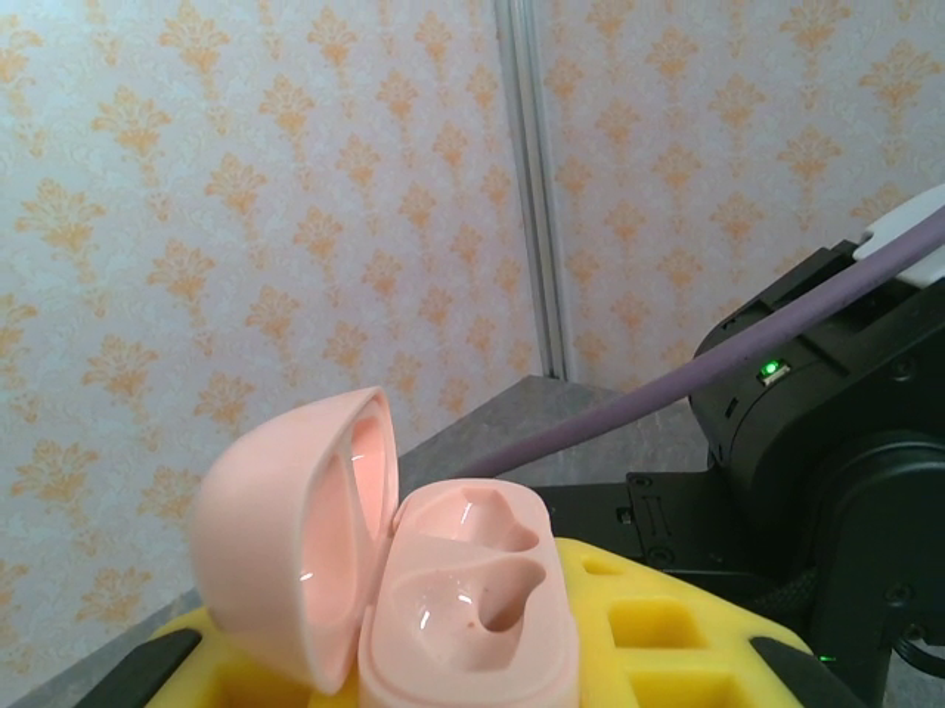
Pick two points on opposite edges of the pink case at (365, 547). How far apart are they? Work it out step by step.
Actual span ≈ 4.0 cm
Edges: (191, 547), (555, 547)
Span in the image = 555 − 191 = 364 px
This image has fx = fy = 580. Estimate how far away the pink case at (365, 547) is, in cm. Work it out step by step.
Distance from the camera = focal length × actual span ÷ span in the image = 580 × 4.0 ÷ 364 = 6.4 cm
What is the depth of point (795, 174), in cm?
60.9
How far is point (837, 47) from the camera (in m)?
0.548
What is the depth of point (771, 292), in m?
0.182
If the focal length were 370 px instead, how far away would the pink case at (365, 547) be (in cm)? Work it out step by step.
Distance from the camera = focal length × actual span ÷ span in the image = 370 × 4.0 ÷ 364 = 4.1 cm
